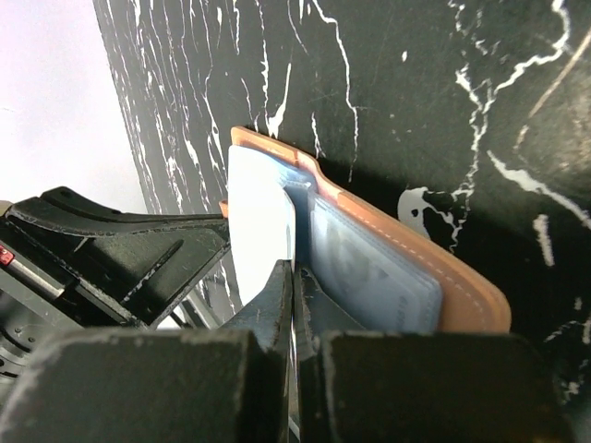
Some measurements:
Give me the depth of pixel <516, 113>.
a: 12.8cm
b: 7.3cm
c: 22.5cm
b

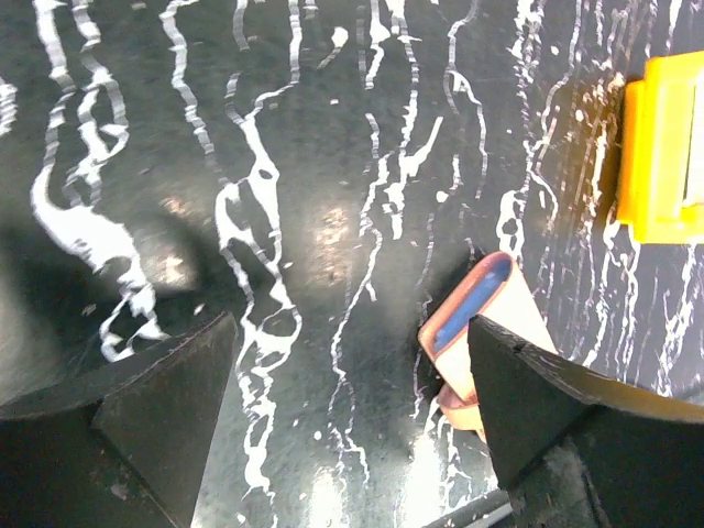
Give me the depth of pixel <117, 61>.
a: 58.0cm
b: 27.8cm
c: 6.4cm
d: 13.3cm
d

